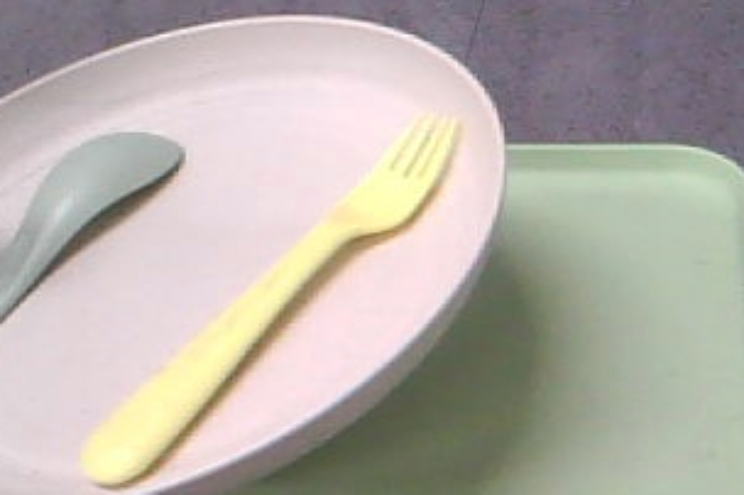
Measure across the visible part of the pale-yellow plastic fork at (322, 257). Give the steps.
Physical size ≈ 15.9 cm
Opposite edges: (94, 478), (457, 127)
Size in the image = sqrt((457 - 94)^2 + (478 - 127)^2) = 505 px
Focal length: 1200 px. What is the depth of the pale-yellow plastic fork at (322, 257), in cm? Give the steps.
Distance = focal length * physical size / size in the image = 1200 * 15.9 / 505 = 37.8 cm
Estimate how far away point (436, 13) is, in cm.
67.0
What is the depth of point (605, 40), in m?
0.628
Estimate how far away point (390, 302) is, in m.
0.360
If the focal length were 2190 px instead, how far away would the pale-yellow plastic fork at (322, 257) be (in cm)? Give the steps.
Distance = focal length * physical size / size in the image = 2190 * 15.9 / 505 = 69.0 cm
